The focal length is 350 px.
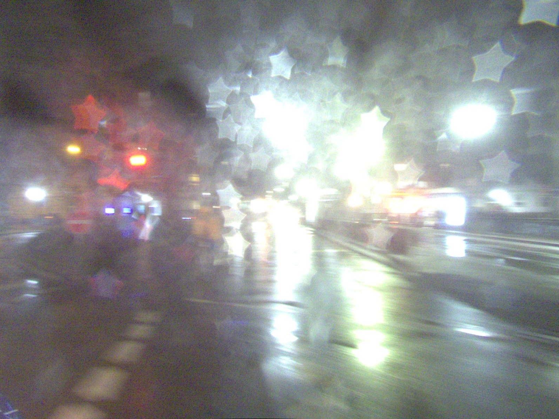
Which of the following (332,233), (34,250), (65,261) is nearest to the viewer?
(65,261)

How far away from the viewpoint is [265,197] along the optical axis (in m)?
74.0

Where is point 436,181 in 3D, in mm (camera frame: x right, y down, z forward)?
(25230, -4366, 57716)

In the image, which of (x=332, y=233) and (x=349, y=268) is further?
(x=332, y=233)

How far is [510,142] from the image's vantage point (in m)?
52.0

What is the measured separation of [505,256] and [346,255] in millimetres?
5004

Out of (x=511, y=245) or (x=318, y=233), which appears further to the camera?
(x=318, y=233)

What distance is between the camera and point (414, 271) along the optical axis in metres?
8.34

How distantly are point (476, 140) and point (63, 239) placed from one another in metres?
58.9

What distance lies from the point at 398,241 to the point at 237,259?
489 cm

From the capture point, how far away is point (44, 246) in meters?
9.38

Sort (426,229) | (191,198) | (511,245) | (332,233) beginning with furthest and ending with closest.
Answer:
(191,198), (426,229), (332,233), (511,245)

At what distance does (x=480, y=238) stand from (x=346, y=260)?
12.0 metres

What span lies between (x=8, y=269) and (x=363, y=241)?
11279 mm

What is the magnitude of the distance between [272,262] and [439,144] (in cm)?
5488

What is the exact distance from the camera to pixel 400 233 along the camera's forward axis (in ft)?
31.5

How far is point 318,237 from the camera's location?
20515mm

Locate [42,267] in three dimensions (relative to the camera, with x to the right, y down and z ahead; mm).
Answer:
(-6375, 1512, 9004)

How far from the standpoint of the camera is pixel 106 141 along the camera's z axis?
1957 centimetres

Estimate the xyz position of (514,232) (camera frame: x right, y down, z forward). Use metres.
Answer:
(12.57, 1.17, 19.49)

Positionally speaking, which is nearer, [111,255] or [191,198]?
[111,255]

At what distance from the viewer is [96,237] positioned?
9.56m

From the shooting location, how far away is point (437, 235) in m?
22.9
